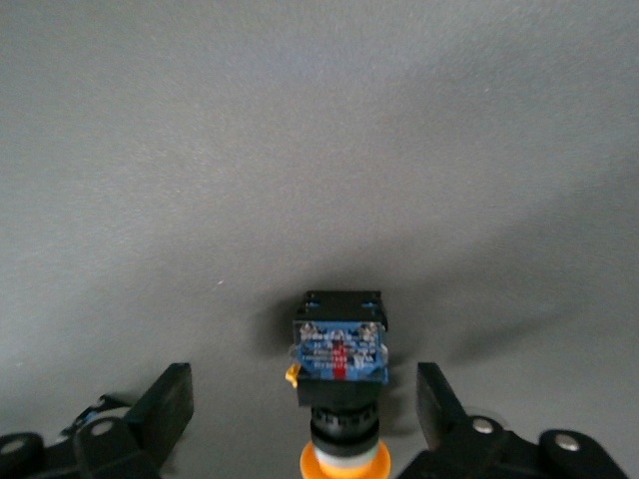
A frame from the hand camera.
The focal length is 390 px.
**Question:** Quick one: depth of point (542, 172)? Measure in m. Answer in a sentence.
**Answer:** Point (542, 172) sits about 0.148 metres away.

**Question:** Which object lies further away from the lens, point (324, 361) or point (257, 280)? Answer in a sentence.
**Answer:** That's point (257, 280).

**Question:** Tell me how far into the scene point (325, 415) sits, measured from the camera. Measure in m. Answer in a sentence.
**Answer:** It's 0.154 metres away.

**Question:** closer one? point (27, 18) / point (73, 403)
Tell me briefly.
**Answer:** Point (27, 18), it seems.

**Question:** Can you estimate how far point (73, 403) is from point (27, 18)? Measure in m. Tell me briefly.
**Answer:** About 0.184 metres apart.

